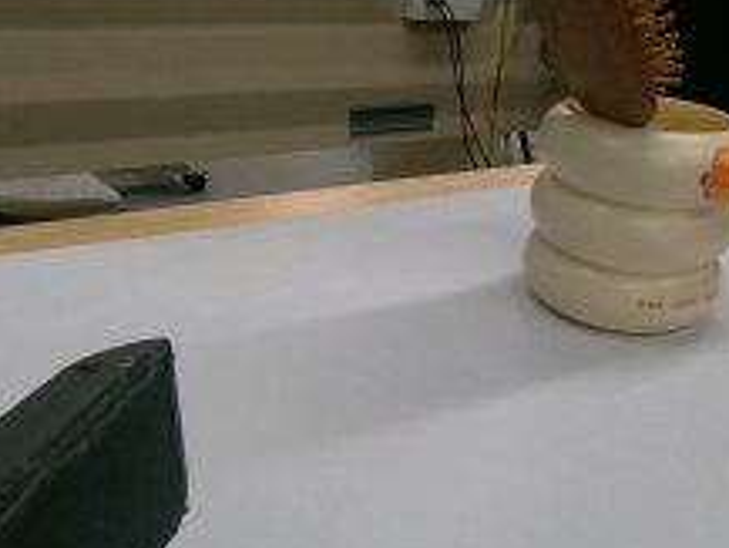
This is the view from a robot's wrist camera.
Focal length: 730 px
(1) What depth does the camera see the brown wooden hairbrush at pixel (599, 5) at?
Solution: 10.9 inches
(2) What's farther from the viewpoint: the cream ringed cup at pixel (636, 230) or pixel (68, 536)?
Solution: the cream ringed cup at pixel (636, 230)
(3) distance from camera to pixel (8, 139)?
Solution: 54.1 inches
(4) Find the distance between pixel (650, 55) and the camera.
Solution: 11.4 inches
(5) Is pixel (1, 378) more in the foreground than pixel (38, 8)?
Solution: yes
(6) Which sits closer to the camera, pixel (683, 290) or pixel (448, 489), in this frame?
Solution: pixel (448, 489)
